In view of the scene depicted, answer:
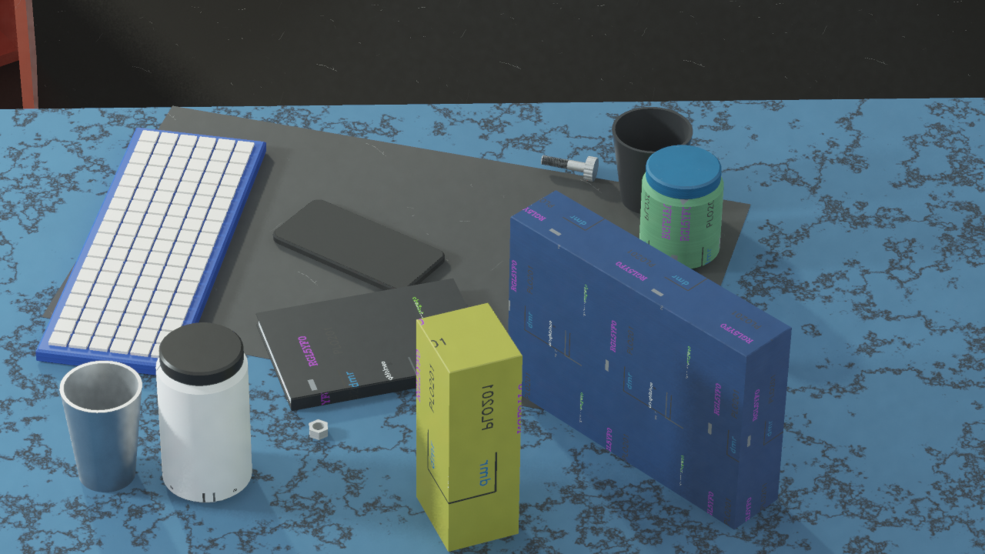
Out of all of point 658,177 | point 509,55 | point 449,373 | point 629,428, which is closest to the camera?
point 449,373

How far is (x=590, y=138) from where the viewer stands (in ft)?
11.218

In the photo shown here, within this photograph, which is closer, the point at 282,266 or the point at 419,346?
the point at 419,346

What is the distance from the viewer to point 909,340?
3.170 meters

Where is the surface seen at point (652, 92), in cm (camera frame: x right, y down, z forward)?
(21.4, -24.7, 464.6)

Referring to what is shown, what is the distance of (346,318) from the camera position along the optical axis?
10.373ft

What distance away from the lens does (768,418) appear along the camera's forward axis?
9.565ft

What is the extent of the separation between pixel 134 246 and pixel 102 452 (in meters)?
0.336

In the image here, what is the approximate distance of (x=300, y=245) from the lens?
3.259 meters

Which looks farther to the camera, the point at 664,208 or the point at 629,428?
the point at 664,208

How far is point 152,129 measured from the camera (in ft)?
11.143

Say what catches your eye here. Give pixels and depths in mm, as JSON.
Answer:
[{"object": "keyboard", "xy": [152, 248], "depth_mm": 3243}, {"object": "jar", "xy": [204, 412], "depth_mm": 2911}]

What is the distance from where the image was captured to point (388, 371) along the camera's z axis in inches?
122.14

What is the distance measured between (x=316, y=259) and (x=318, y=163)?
0.159 meters

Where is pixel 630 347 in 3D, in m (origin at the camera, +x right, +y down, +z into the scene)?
(0.117, 0.060, 2.951)

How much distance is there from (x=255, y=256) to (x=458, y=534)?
0.452 metres

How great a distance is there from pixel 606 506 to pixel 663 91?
68.08 inches

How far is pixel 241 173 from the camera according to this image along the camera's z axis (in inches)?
131.28
